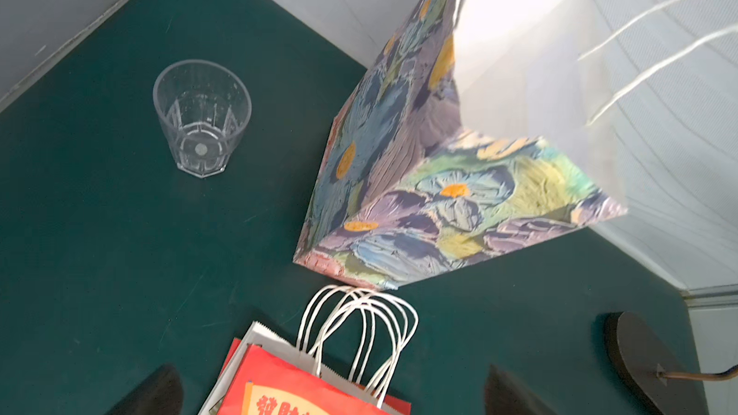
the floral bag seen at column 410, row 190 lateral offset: right by 47 mm
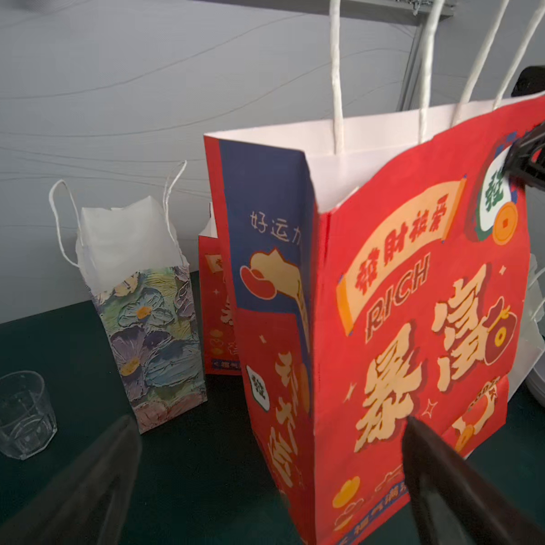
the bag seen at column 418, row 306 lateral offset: right by 80 mm
